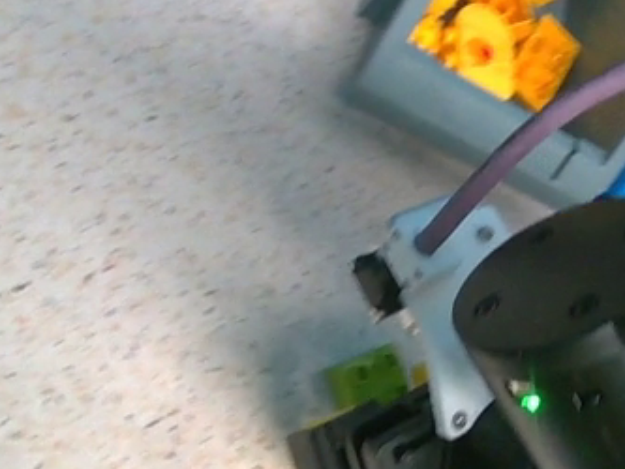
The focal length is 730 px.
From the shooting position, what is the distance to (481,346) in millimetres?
154

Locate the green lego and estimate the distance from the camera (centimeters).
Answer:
(368, 372), 34.2 centimeters

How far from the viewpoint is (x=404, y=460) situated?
238 millimetres

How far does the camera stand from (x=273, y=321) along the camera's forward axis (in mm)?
354

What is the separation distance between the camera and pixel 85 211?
336 mm

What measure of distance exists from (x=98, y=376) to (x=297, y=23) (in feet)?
0.697

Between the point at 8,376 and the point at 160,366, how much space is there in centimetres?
5.8

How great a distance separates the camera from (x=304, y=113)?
39.4 centimetres

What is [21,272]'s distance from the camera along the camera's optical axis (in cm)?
31.9

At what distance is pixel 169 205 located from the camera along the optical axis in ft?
1.154

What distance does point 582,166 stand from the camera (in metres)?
0.386

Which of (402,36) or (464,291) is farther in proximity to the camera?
(402,36)

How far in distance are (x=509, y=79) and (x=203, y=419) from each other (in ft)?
0.817

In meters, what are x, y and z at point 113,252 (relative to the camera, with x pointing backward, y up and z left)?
(-0.336, -0.008, 0.086)

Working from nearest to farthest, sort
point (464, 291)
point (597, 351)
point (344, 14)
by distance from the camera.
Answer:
point (597, 351) → point (464, 291) → point (344, 14)

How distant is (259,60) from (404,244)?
20.0cm

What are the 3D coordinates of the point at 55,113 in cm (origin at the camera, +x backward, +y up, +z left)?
(-34.4, 5.3, 11.2)

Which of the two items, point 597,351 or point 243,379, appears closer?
point 597,351
